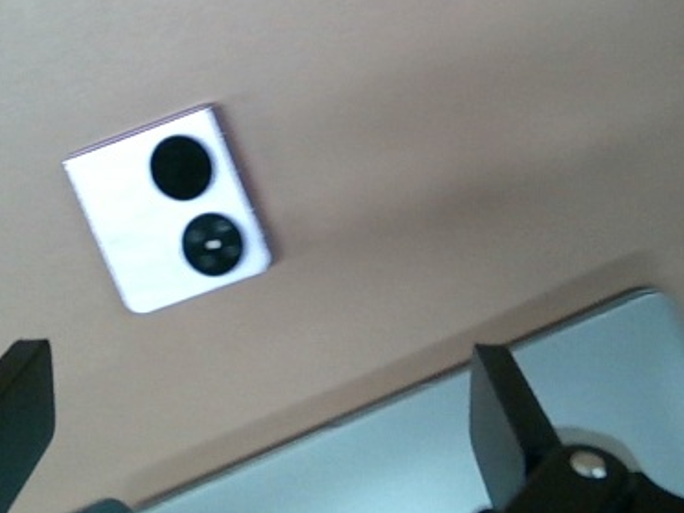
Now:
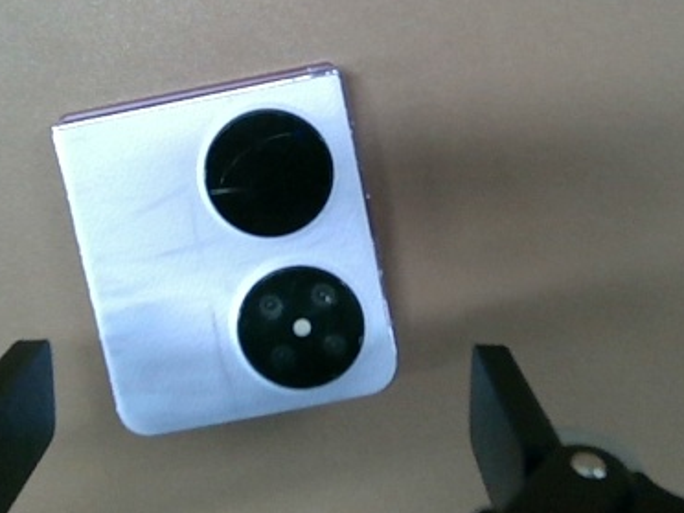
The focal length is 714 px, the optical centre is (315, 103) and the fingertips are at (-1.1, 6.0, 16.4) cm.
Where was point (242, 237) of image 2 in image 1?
[175, 203]
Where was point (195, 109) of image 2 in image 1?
[139, 140]
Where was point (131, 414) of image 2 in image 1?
[135, 303]
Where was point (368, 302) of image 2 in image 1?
[246, 225]
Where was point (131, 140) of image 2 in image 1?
[106, 163]
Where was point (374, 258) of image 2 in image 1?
[246, 202]
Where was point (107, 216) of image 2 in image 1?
[101, 203]
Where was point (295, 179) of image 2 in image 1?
[195, 168]
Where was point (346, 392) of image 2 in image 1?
[244, 274]
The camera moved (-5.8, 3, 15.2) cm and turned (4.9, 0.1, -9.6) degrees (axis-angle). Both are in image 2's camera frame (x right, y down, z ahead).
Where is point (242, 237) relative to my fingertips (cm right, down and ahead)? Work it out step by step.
Match in image 1: (175, 203)
Lens distortion: small
Corrected for the turn = (175, 203) rotated by (-4.9, -0.1, 9.6) degrees = (152, 241)
Shift in x = 152 − 242 = -90 px
Pixels from centre = 152 − 315 = -163 px
Depth = (focal length × move right − pixels from centre × move ahead) ÷ shift = (714 × (-5.8) − (-163) × 15.2) ÷ (-90) = (-4141.2 − (-2477.6)) ÷ (-90) = -1663.6 ÷ (-90) = 18.5 cm
Right of the camera = (x − centre x) × depth ÷ focal length = (242 − 315) × 18.5 ÷ 714 = -1.9 cm
Down from the camera = (y − centre y) × depth ÷ focal length = (237 − 103) × 18.5 ÷ 714 = 3.5 cm
Offset = (right, down, depth) − fingertips = (-1.9, 3.5, 18.5) − (-1.1, 6.0, 16.4) = (-0.8, -2.5, 2.1) cm
Would the fingertips close on that exact spot? no
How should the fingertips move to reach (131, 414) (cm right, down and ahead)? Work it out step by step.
Match in image 1: (135, 303)
Lens distortion: small
Corrected for the turn = (135, 303) rotated by (-4.9, -0.1, 9.6) degrees = (92, 336)
Shift in y = 336 − 414 = -78 px
Pixels from centre = 336 − 103 = 233 px
Depth = (focal length × move down − pixels from centre × move ahead) ÷ shift = (714 × 3 − 233 × 15.2) ÷ (-78) = (2142 − 3541.6) ÷ (-78) = -1399.6 ÷ (-78) = 17.9 cm
Right of the camera = (x − centre x) × depth ÷ focal length = (131 − 315) × 17.9 ÷ 714 = -4.6 cm
Down from the camera = (y − centre y) × depth ÷ focal length = (414 − 103) × 17.9 ÷ 714 = 7.8 cm
Offset = (right, down, depth) − fingertips = (-4.6, 7.8, 17.9) − (-1.1, 6.0, 16.4) = (-3.5, 1.8, 1.5) cm
Would the fingertips close on that exact spot? no
